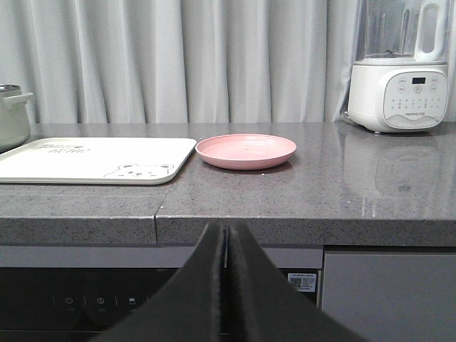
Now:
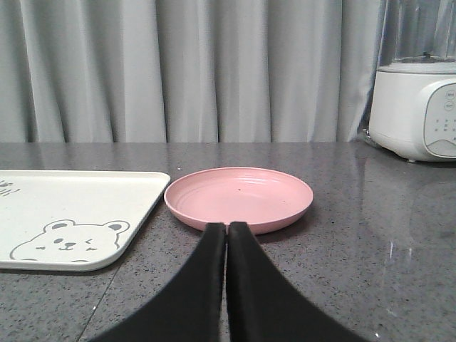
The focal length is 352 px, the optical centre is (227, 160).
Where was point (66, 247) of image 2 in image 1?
[137, 175]
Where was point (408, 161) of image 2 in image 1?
[374, 133]
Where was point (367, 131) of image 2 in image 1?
[347, 113]
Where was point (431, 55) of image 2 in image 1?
[393, 52]
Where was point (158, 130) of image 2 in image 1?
[181, 113]
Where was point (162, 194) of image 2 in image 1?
[193, 148]
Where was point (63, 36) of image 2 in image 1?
[108, 40]
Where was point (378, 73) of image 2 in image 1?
[353, 66]
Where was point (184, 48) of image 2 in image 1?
[203, 48]
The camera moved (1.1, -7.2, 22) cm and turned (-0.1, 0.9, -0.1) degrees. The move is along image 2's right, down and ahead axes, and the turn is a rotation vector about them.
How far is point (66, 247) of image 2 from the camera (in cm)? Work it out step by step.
In image 1: (137, 175)
Lens distortion: small
Without the rotation = (137, 175) rotated by (0.1, -0.9, 0.1) degrees = (131, 174)
Shift in y = 174 - 247 = -73 px
Pixels from centre = 174 - 160 = 14 px
Depth = (focal length · move down - pixels from centre · move ahead) / shift = (352 · (-7.2) - 14 · 22) / (-73) = (-2534.4 - 308) / (-73) = -2842.4 / (-73) = 38.9 cm
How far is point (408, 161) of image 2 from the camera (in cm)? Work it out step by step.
In image 1: (374, 133)
Lens distortion: small
Without the rotation = (374, 133) rotated by (0.1, -0.9, 0.1) degrees = (368, 133)
Shift in x = 368 - 408 = -40 px
Pixels from centre = 368 - 227 = 141 px
Depth = (focal length · move right - pixels from centre · move ahead) / shift = (352 · 1.1 - 141 · 22) / (-40) = (387.2 - 3102) / (-40) = -2714.8 / (-40) = 67.9 cm
